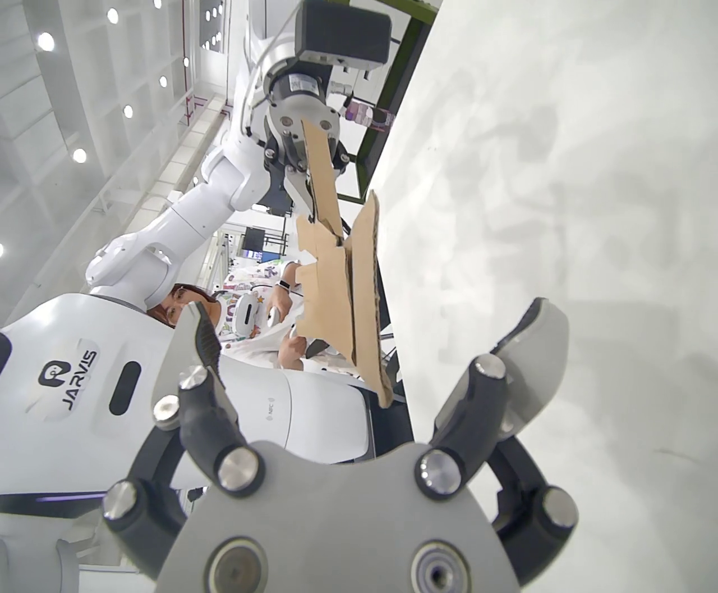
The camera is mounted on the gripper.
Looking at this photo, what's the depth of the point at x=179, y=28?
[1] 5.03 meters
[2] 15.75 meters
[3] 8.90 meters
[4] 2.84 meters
[1] 5.03 meters
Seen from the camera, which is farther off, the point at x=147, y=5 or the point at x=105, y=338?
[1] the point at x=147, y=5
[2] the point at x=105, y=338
[1] the point at x=147, y=5
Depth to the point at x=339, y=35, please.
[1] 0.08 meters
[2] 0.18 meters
[2] 0.18 meters
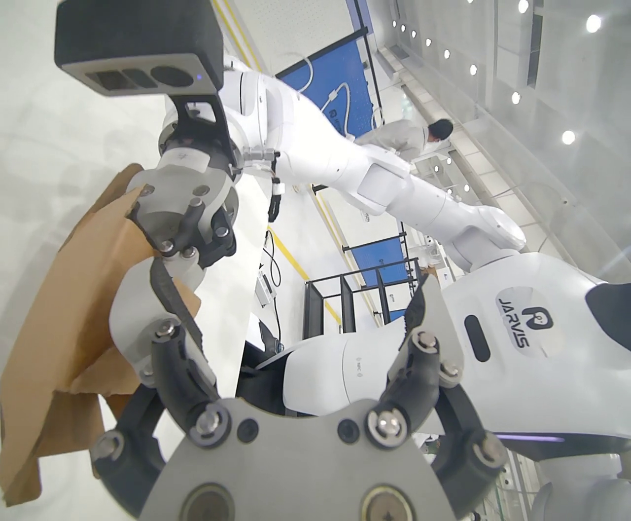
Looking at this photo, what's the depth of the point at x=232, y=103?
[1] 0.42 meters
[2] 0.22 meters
[2] 0.22 meters
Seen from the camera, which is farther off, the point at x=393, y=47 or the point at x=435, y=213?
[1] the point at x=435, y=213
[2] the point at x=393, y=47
[2] the point at x=393, y=47
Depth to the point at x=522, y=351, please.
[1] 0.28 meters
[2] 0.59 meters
[1] 0.28 meters
